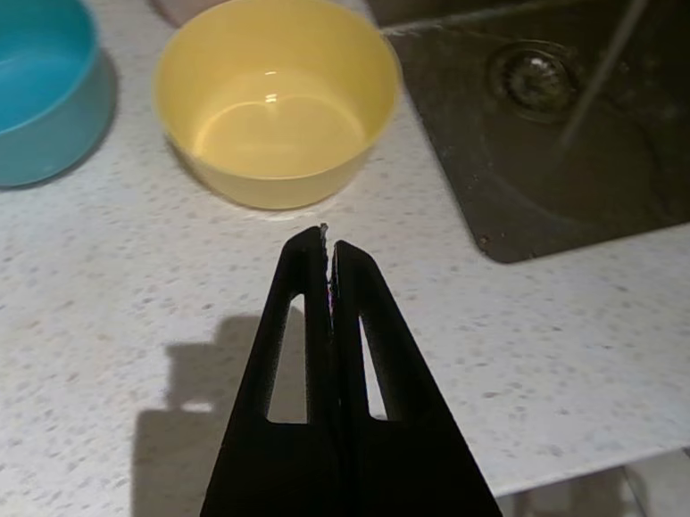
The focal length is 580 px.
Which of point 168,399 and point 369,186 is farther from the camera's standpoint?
point 369,186

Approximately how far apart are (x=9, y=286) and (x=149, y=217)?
7.5 centimetres

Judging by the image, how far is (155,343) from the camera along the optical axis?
9.93 inches

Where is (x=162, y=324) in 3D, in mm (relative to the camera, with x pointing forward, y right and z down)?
(257, -84, 31)

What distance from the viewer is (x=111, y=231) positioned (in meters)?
0.276

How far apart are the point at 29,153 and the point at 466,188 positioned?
21.7cm

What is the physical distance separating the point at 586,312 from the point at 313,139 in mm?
157

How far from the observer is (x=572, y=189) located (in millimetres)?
326

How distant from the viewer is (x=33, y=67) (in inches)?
12.20

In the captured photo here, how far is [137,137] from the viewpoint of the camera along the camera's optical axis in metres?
0.304

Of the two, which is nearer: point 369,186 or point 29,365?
point 29,365

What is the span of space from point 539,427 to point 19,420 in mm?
222

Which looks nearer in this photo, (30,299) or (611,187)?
(30,299)

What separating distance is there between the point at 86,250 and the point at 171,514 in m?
0.131

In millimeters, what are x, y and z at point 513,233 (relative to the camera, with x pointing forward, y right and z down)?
(300, 82, -12)

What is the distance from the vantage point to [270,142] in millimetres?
309

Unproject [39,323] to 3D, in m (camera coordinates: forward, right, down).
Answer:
(0.250, -0.142, 0.030)

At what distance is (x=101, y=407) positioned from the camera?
0.236 metres

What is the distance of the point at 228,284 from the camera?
27.0cm

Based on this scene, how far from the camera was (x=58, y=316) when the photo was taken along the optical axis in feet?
0.828

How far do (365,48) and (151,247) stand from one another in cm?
14.5
